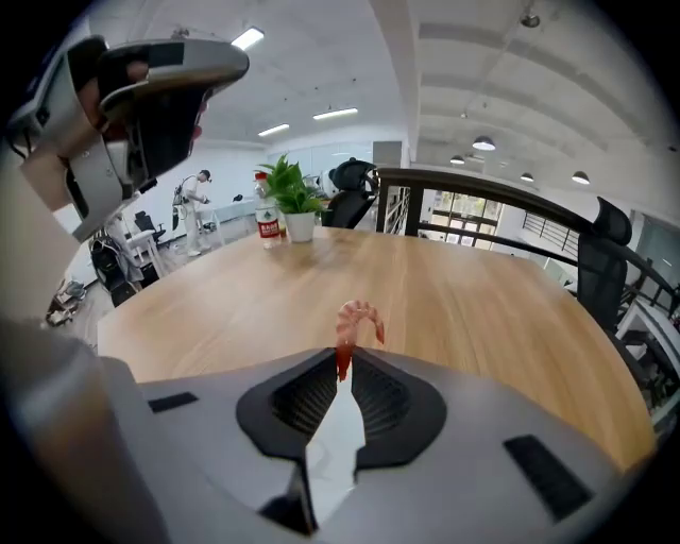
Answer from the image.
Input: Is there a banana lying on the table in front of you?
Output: No, there is no banana on the table.
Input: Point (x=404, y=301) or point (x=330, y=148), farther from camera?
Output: Point (x=330, y=148) is deeper.
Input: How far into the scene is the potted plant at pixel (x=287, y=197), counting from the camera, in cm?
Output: The camera is 41.8 cm from the potted plant at pixel (x=287, y=197).
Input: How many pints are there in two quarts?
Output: Four pints
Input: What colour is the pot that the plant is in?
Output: White
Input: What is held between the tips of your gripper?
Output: My gripper is holding a shrimp.
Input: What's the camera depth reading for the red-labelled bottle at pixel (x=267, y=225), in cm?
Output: The camera is 43.7 cm from the red-labelled bottle at pixel (x=267, y=225).
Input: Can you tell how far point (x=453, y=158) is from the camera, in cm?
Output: I'd say 434.6 cm.
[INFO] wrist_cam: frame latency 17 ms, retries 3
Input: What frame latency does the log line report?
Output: The log line reports a frame latency of 17 ms.
